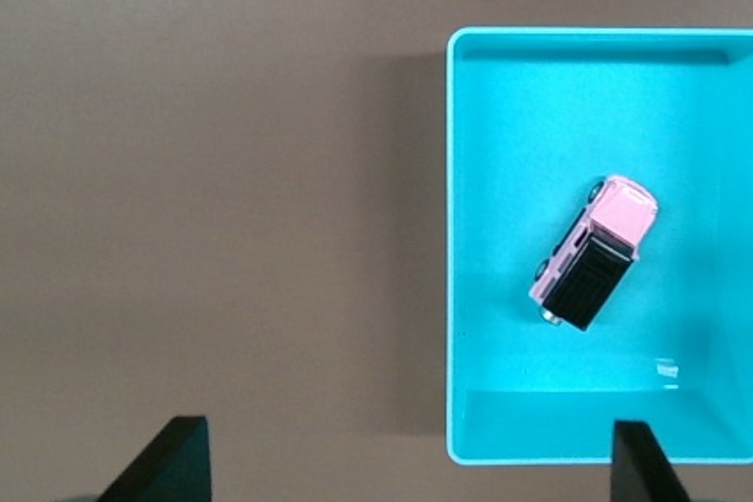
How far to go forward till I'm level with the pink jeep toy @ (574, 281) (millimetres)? I'd say 377mm.
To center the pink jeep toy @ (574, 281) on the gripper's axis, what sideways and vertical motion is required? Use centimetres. Move 10.3cm right and 6.0cm down.
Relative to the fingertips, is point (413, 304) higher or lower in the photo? Point (413, 304) is higher in the photo.
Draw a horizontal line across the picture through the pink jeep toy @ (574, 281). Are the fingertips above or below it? The fingertips appear below the pink jeep toy @ (574, 281) in the picture.
